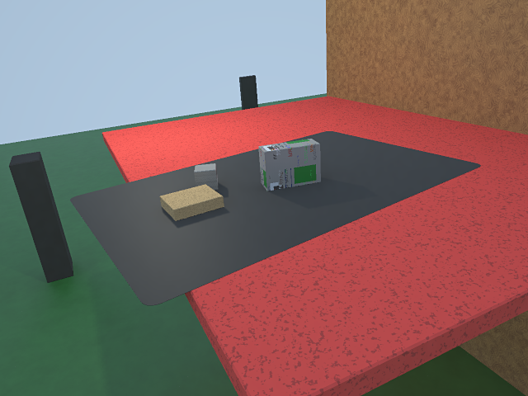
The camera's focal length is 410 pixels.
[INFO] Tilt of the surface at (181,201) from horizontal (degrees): 0
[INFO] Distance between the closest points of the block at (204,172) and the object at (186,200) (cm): 1.7
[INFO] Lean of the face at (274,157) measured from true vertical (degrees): 0
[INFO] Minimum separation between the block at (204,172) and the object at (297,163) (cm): 8.1
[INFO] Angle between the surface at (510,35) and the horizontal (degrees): 90
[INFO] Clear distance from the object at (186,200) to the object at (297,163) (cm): 9.1
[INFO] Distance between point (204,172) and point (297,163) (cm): 16.9
